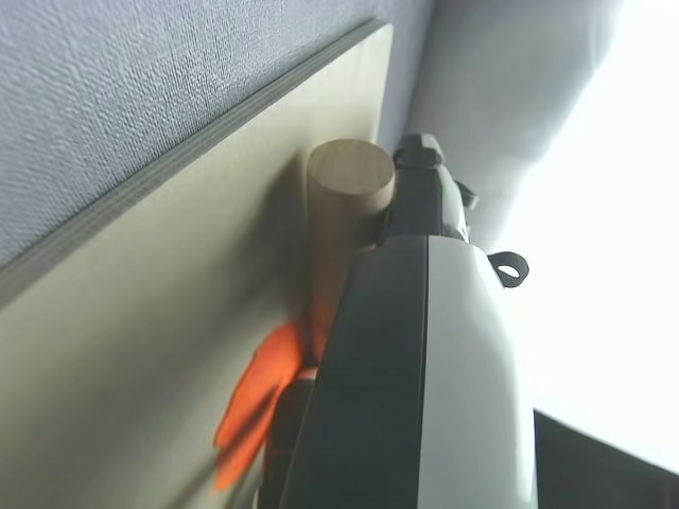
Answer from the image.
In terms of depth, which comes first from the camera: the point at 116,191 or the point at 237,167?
The point at 116,191.
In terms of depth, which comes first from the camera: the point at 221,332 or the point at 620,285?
The point at 221,332.
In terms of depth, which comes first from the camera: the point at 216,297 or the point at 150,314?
The point at 150,314.
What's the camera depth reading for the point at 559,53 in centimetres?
19.0 cm.
